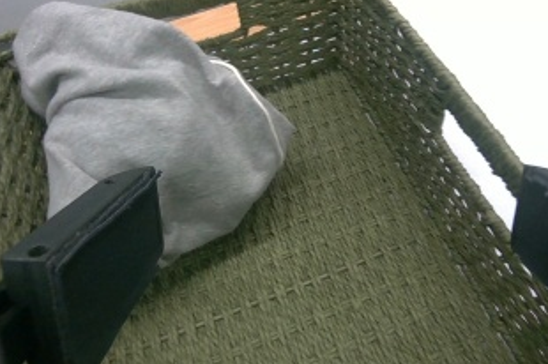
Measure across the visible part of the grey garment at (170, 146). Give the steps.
Real span ~ 16.4 cm
Edges: (22, 80), (264, 188)
Apparent span = sqrt((264 - 22)**2 + (188 - 80)**2) = 265 px
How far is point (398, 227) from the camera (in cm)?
28.0
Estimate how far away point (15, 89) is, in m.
0.264
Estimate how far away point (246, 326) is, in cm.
24.9
